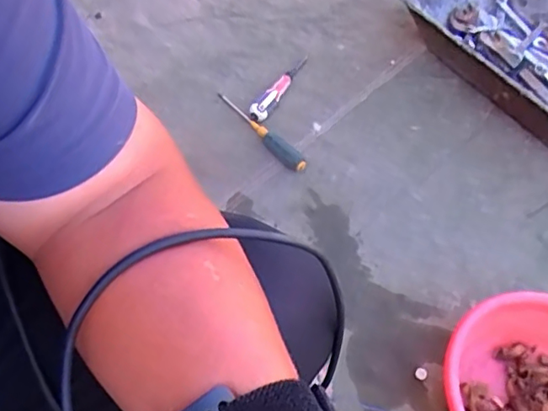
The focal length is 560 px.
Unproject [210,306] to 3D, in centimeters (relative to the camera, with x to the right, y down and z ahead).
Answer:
(-2.9, 4.6, 25.1)

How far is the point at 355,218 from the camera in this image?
0.92m

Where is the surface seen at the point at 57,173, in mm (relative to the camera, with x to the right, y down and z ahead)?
(-95, -14, 242)

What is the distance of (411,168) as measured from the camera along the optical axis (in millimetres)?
990

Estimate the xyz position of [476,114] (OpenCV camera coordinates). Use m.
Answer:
(0.371, -0.168, 1.037)

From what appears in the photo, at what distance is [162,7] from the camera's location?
49.37 inches

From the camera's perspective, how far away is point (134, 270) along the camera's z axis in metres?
0.26

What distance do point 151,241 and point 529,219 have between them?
786mm

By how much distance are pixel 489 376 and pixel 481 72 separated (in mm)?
565

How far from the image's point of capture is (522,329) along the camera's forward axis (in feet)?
2.55

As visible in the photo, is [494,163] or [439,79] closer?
[494,163]

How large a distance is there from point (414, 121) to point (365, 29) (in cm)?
32.1

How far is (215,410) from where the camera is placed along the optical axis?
226 millimetres

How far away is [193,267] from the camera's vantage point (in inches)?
10.29

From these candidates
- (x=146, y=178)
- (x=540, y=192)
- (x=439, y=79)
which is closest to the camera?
(x=146, y=178)

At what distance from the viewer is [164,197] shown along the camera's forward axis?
275mm

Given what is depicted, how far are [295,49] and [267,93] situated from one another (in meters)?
0.18

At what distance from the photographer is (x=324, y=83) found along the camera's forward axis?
3.689 feet

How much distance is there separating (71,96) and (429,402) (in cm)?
68.9

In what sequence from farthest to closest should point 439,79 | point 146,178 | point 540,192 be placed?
point 439,79
point 540,192
point 146,178

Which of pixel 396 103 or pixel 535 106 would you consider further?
pixel 396 103

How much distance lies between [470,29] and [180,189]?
1013 millimetres

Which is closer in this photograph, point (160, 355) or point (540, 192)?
point (160, 355)
